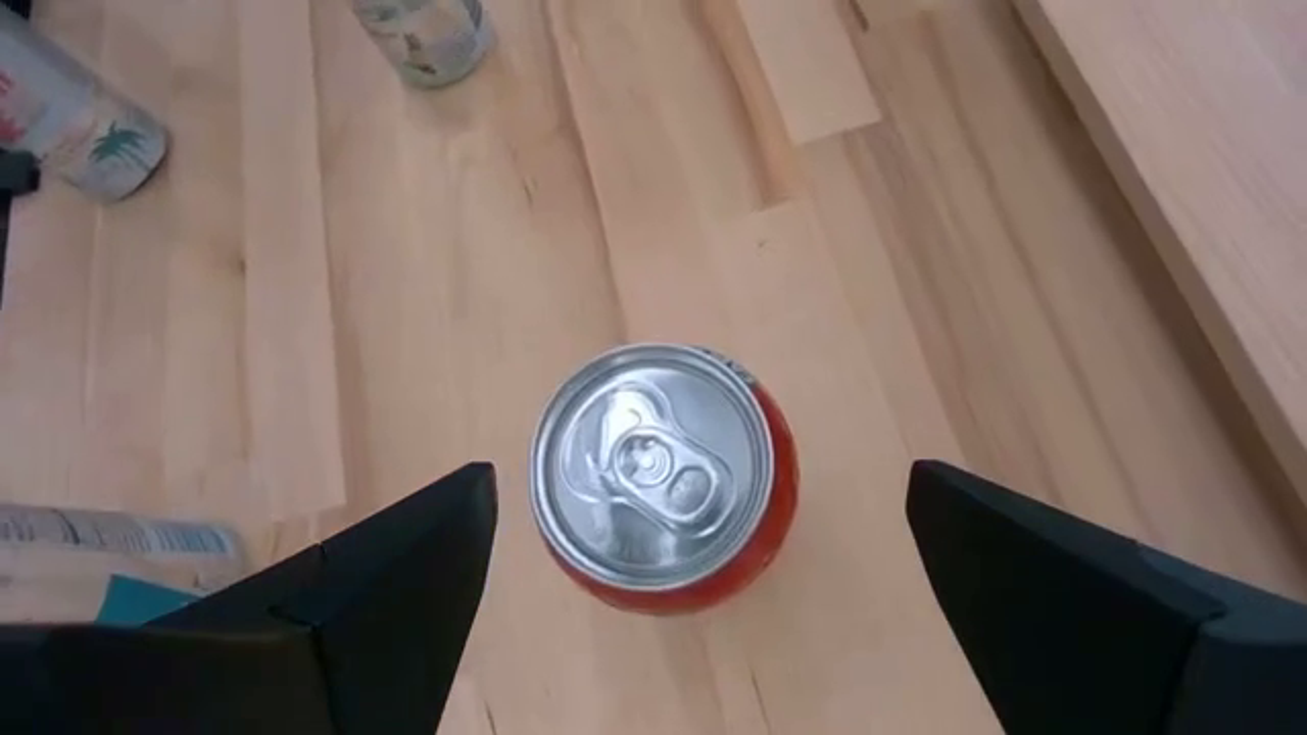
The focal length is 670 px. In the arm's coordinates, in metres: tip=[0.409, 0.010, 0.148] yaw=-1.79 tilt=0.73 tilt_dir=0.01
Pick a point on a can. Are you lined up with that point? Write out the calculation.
Can: at (664, 458)
Where the gripper would land if it went straight down: (729, 510)
Gap right in the image ≈ -0.013 m
Gap up in the image ≈ 0.011 m
Image right, in the arm's axes = (cos(yaw), sin(yaw)) = (cos(-1.79), sin(-1.79)) = (-0.217, -0.976)
Image up, in the arm's axes = (-sin(yaw), cos(yaw)) = (0.976, -0.217)
Move = gap right * image right + gap up * image up = -0.013 * (-0.217, -0.976) + 0.011 * (0.976, -0.217) = (0.014, 0.010) m
Target = tip + move = (0.409, 0.010) + (0.014, 0.010) = (0.423, 0.020) m
Length of the move = sqrt(0.014^2 + 0.010^2) = 0.017 m
Lined up (within 0.02 m)? 0.017 < 0.02, so yes
